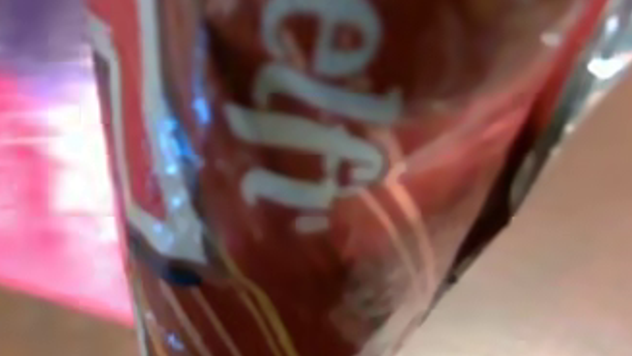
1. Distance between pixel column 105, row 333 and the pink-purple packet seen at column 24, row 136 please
approx. 9.5 centimeters
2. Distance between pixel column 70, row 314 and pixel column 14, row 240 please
approx. 6.7 centimeters
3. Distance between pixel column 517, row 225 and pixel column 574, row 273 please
approx. 2.9 centimeters
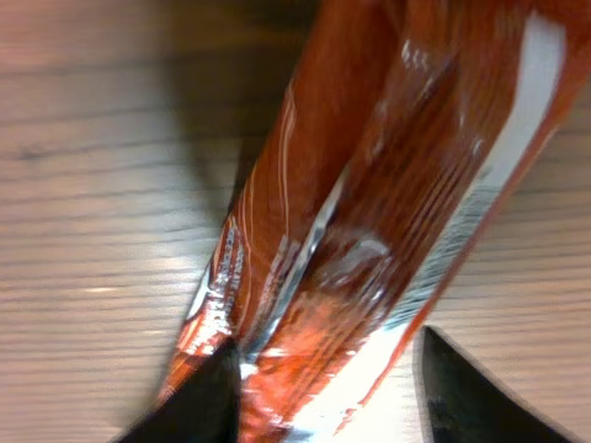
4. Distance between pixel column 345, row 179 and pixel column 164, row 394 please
approx. 9.1 centimeters
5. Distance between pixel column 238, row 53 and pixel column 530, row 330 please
approx. 10.2 centimeters
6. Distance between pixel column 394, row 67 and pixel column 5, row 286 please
approx. 10.2 centimeters
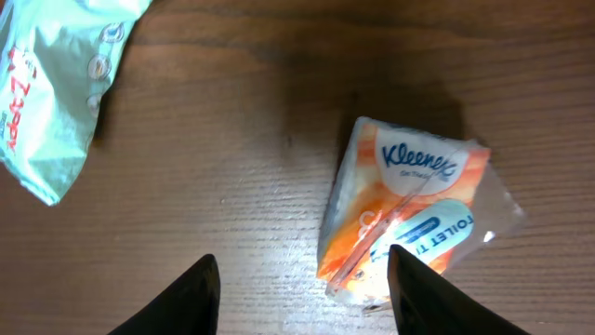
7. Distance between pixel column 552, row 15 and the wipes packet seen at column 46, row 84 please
approx. 21.1 centimeters
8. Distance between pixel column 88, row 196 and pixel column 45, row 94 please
approx. 7.3 centimeters
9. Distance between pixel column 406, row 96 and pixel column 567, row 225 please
approx. 9.9 centimeters
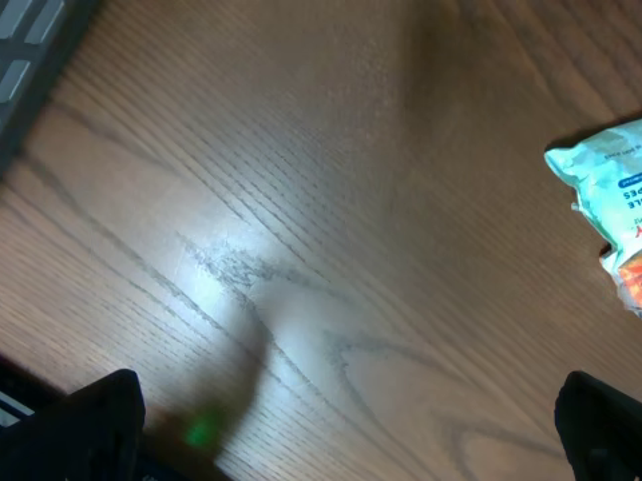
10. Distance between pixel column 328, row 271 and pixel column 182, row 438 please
approx. 18.6 centimeters
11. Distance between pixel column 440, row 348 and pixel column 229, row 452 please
approx. 18.9 centimeters
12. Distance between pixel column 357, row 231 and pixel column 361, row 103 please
approx. 8.2 centimeters
